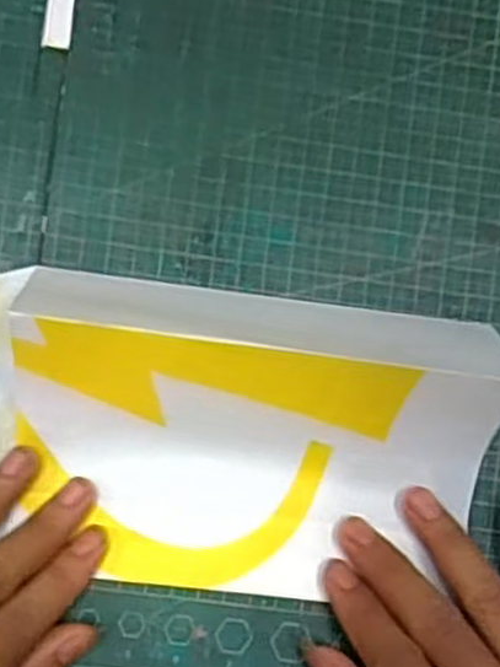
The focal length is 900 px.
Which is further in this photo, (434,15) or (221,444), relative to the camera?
(434,15)

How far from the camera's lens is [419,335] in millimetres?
336

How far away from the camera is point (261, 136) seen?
37.0 cm

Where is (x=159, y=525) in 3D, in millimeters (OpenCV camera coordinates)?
(-35, 74, 340)

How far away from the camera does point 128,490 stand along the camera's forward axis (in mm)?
340

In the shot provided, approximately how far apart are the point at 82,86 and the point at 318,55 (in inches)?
3.68

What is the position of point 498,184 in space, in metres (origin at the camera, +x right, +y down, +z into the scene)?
(0.098, -0.057, 0.379)

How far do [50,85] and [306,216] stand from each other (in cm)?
11.1

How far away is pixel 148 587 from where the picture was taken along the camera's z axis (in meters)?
0.335

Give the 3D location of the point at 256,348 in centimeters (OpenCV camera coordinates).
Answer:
(0.2, 0.6, 30.6)

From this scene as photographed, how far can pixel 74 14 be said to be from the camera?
0.372 metres

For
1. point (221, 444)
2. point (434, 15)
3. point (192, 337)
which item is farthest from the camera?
point (434, 15)

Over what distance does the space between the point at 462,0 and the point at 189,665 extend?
0.933ft

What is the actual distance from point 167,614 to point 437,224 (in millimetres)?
187

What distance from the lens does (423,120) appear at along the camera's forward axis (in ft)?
1.244

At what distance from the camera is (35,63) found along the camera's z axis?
0.366 meters

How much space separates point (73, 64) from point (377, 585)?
23.1 cm

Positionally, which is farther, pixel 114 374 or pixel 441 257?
pixel 441 257

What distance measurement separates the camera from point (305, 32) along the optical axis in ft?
1.248

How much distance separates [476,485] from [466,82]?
16.1 centimetres

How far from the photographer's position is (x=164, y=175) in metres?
0.363

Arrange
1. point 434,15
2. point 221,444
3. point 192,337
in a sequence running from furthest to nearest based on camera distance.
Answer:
point 434,15, point 221,444, point 192,337
